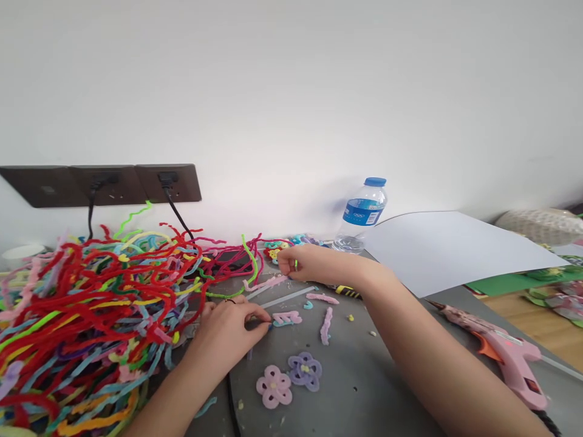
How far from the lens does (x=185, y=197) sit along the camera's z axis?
0.294 metres

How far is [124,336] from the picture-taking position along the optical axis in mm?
161

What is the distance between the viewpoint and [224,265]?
33.2 cm

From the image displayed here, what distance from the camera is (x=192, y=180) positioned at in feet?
0.899

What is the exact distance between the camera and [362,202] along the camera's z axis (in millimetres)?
378

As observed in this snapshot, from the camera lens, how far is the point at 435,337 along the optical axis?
19.8 centimetres

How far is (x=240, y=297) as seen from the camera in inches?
11.12

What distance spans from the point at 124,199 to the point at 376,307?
1.270ft

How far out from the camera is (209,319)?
0.743 feet

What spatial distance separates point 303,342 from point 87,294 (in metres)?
0.281

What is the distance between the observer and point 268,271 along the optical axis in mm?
382

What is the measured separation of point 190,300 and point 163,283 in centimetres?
11.2

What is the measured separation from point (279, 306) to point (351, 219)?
0.809ft

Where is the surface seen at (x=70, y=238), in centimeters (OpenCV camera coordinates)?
(-33.3, 4.0, 22.8)

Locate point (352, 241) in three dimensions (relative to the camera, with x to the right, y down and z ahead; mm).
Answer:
(141, 73, 492)

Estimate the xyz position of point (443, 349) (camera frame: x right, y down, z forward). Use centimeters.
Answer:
(13.2, 15.5, 19.7)
